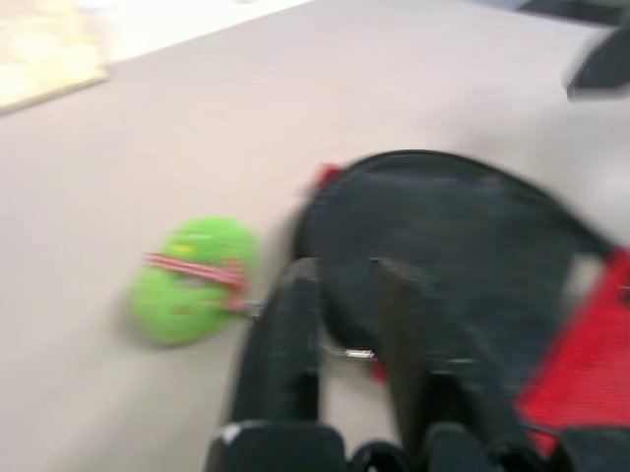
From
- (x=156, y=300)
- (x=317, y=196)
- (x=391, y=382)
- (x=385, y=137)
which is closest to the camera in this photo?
(x=391, y=382)

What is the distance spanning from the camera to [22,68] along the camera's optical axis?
1.165 ft

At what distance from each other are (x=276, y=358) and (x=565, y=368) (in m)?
0.167

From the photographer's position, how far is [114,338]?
191mm

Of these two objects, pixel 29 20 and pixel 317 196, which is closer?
pixel 317 196

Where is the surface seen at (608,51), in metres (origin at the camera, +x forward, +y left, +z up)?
(0.148, -0.113, 0.072)

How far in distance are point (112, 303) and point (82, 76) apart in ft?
1.014

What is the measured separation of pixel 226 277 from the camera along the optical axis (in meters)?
0.192

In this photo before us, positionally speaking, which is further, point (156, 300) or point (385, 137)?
point (385, 137)

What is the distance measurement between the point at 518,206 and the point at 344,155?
0.133 meters

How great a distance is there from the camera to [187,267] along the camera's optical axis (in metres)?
0.192

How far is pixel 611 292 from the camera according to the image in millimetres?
200

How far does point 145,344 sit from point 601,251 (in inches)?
10.29

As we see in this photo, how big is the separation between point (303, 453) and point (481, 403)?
0.098 feet

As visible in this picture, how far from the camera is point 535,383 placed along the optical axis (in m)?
0.168

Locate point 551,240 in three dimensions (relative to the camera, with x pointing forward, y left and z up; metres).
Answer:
(0.226, -0.139, -0.001)

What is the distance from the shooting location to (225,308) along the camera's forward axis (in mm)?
192

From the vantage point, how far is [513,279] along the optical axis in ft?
0.675

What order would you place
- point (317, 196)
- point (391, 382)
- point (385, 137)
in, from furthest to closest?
1. point (385, 137)
2. point (317, 196)
3. point (391, 382)

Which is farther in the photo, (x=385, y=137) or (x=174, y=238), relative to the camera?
(x=385, y=137)

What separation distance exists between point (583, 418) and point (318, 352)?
153mm

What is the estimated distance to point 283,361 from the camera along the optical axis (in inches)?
2.61

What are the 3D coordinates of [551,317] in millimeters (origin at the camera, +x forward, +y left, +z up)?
(191, -117, -39)
